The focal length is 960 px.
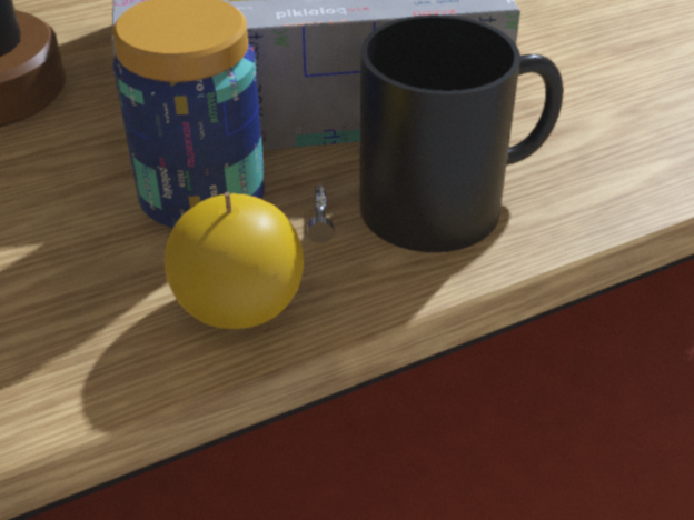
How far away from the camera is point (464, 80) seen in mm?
522

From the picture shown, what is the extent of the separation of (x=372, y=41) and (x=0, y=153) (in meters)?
0.240

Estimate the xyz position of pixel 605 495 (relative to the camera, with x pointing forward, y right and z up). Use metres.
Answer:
(1.481, 0.404, -0.367)

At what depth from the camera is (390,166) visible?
48.3 centimetres

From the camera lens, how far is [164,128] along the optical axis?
474 mm

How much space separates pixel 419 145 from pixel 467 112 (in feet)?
0.093

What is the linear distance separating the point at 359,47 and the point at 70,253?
0.638 feet

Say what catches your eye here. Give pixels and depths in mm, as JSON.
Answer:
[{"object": "jar", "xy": [188, 102], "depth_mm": 464}, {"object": "bolt", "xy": [320, 222], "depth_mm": 507}, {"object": "mug", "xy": [443, 135], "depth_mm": 461}]

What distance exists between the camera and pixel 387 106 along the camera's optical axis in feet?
1.518

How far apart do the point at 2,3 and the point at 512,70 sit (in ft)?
1.027

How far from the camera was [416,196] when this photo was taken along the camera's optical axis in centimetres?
48.7

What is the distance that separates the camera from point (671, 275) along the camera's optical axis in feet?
6.128

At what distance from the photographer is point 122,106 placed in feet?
1.591

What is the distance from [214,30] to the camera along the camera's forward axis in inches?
18.43

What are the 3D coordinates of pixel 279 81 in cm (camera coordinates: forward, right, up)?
(55.1, -3.8, 10.1)
